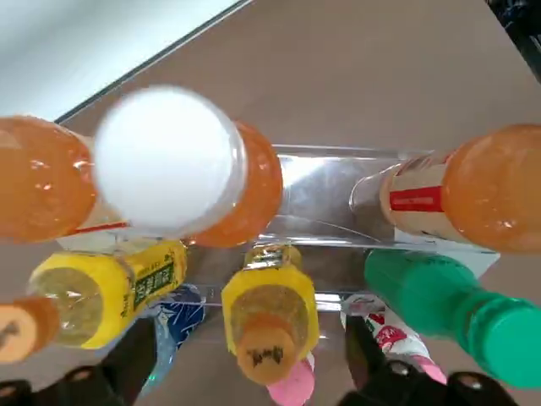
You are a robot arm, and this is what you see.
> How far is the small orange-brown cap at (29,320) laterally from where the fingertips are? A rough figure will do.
left by 11 cm
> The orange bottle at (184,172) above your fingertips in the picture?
yes
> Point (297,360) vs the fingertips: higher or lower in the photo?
lower
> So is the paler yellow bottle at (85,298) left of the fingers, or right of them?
left
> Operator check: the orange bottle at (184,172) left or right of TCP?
left
